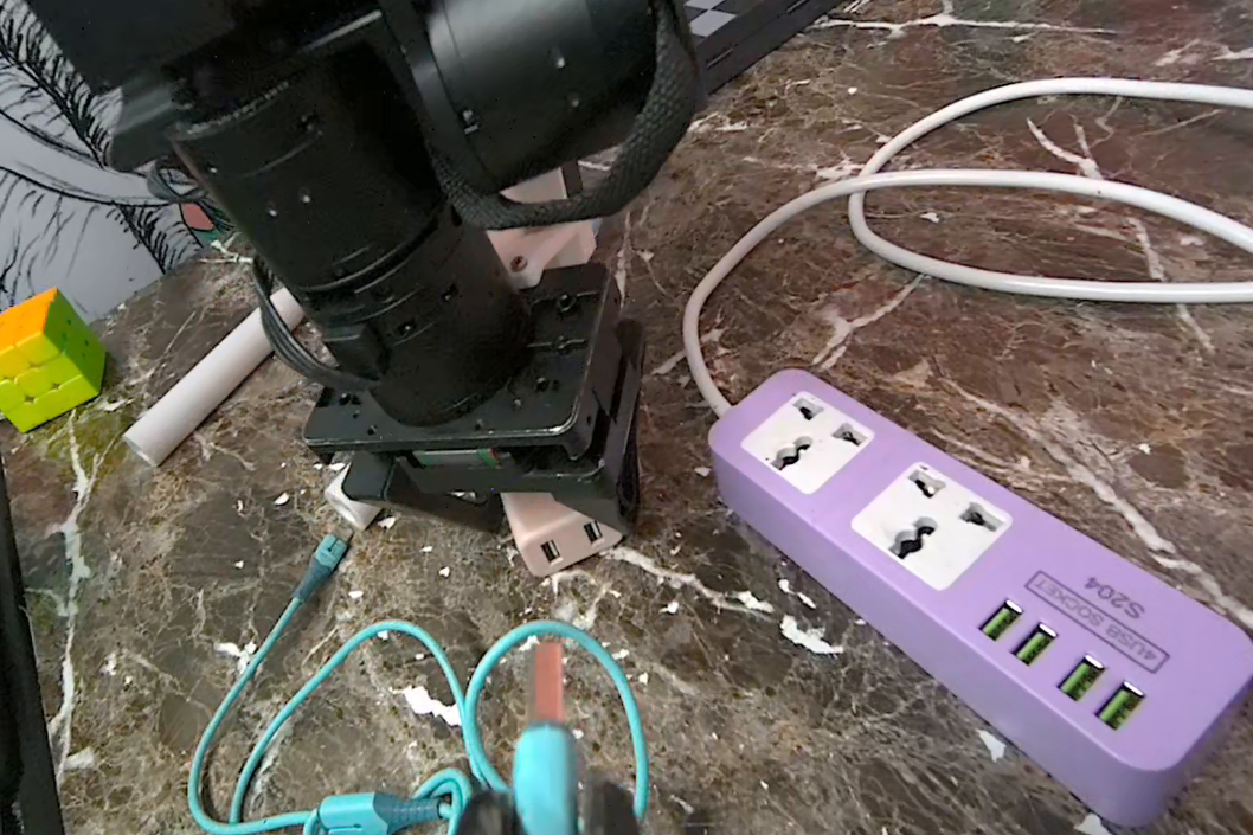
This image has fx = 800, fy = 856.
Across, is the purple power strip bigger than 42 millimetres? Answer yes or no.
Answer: yes
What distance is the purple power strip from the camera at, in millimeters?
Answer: about 207 millimetres
